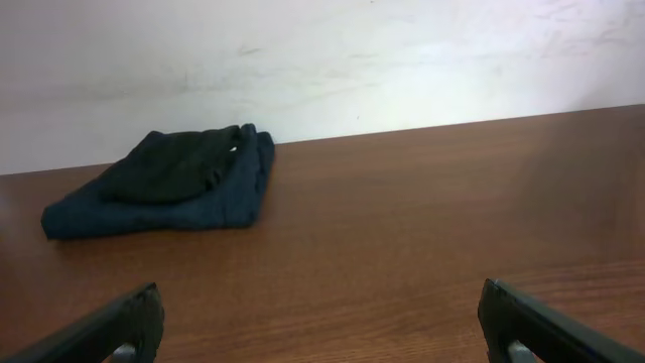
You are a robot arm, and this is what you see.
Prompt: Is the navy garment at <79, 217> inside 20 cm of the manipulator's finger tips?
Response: Nope

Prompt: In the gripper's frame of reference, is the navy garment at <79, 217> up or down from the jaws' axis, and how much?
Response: 14.0 cm down

